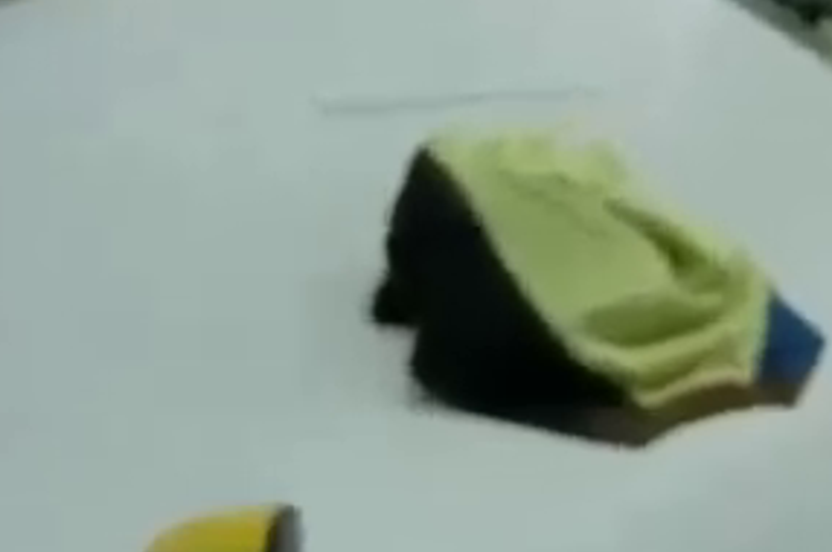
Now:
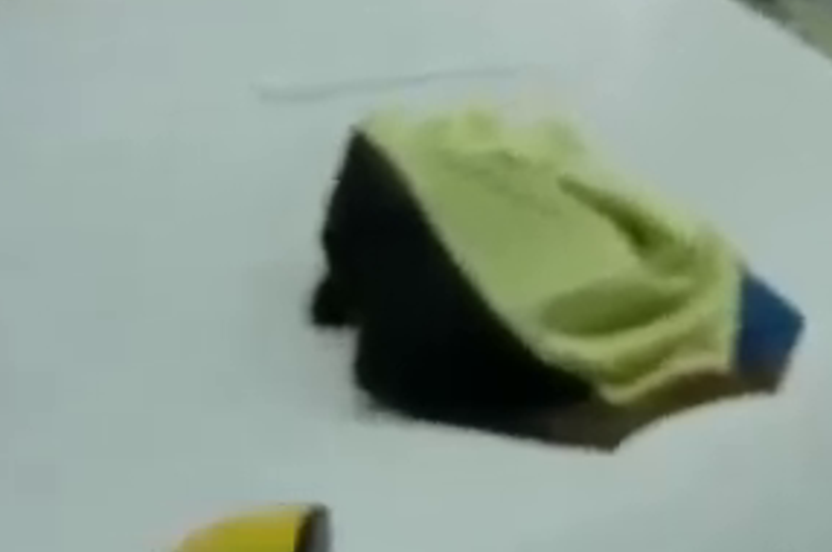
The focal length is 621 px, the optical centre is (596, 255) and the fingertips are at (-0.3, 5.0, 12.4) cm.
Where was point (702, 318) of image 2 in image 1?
[729, 334]
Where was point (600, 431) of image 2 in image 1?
[630, 432]
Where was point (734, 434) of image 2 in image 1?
[754, 441]
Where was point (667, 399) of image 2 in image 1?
[692, 406]
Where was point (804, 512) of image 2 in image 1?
[820, 518]
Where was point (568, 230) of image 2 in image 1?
[612, 249]
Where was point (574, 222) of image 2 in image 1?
[618, 241]
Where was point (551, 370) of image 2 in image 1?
[590, 375]
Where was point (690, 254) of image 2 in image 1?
[723, 275]
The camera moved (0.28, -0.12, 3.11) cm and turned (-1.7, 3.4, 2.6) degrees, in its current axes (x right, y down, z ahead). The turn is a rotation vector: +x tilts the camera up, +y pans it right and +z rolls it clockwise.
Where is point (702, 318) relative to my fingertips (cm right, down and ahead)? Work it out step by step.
Match in image 1: (729, 334)
Lens distortion: small
Without the rotation = (729, 334) rotated by (1.7, -3.4, -2.6) degrees = (694, 309)
Parallax in y = 309 - 318 = -9 px, too small to triangulate
Estimated depth ~ 37.1 cm
Right of the camera = (x - centre x) * depth / focal length = (702 - 596) * 37.1 / 621 = 6.3 cm
Down from the camera = (y - centre y) * depth / focal length = (318 - 255) * 37.1 / 621 = 3.8 cm
From the fingertips = (right, down, depth) - fingertips = (6.3, 3.8, 37.1) - (-0.3, 5.0, 12.4) = (6.6, -1.2, 24.7) cm
Between the fingers? no
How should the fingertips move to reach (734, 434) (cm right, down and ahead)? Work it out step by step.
Match in image 1: (754, 441)
Lens distortion: too large to triangulate
Estimated depth ~ 32.8 cm
Right of the camera ~ 7.7 cm
Down from the camera ~ 9.9 cm
From the fingertips = (right, down, depth) - fingertips = (7.7, 9.9, 32.8) - (-0.3, 5.0, 12.4) = (8.0, 4.9, 20.4) cm
Between the fingers? no
